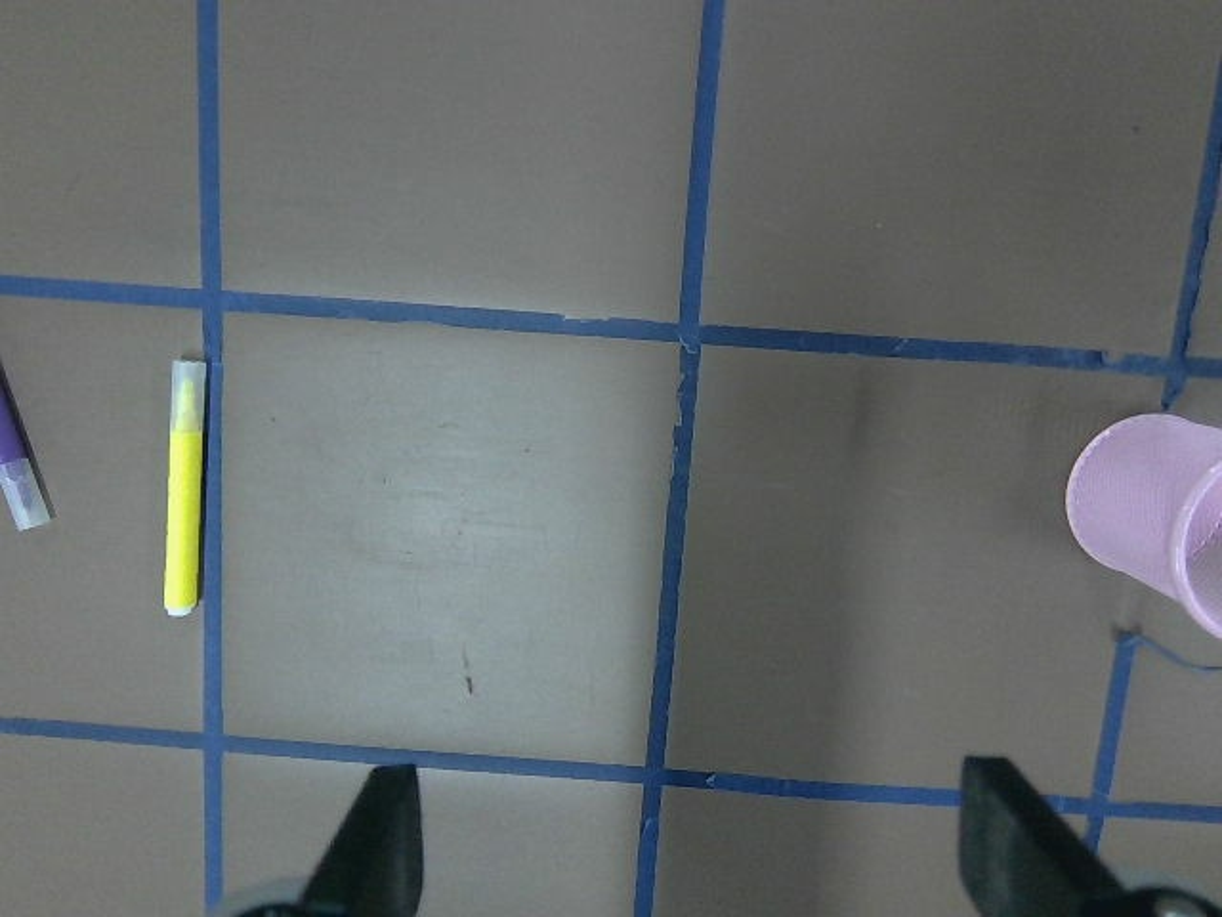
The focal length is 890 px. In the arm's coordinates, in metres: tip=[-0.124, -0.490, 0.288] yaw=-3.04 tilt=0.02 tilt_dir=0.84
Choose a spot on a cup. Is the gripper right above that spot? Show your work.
Cup: pixel (1142, 495)
Where the gripper would land: (652, 499)
Gap right in the picture ≈ 0.210 m
Gap up in the picture ≈ 0.011 m
Picture right, in the arm's axes = (cos(yaw), sin(yaw)) = (cos(-3.04), sin(-3.04)) = (-0.995, -0.101)
Picture up, in the arm's axes = (-sin(yaw), cos(yaw)) = (0.101, -0.995)
Move = gap right * picture right + gap up * picture up = 0.210 * (-0.995, -0.101) + 0.011 * (0.101, -0.995) = (-0.208, -0.032) m
Goal = tip + move = (-0.124, -0.490) + (-0.208, -0.032) = (-0.332, -0.522) m
Length of the move = sqrt((-0.208)^2 + (-0.032)^2) = 0.210 m
Lined up (within 0.02 m)? 0.210 >= 0.02, so no
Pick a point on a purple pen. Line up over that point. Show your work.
Purple pen: pixel (20, 482)
Where the gripper would land: (652, 499)
Gap right in the picture ≈ -0.327 m
Gap up in the picture ≈ 0.016 m
Picture right, in the arm's axes = (cos(yaw), sin(yaw)) = (cos(-3.04), sin(-3.04)) = (-0.995, -0.101)
Picture up, in the arm's axes = (-sin(yaw), cos(yaw)) = (0.101, -0.995)
Move = gap right * picture right + gap up * picture up = -0.327 * (-0.995, -0.101) + 0.016 * (0.101, -0.995) = (0.327, 0.017) m
Goal = tip + move = (-0.124, -0.490) + (0.327, 0.017) = (0.203, -0.473) m
Length of the move = sqrt(0.327^2 + 0.017^2) = 0.327 m
Already lined up (within 0.02 m)? 0.327 >= 0.02, so no
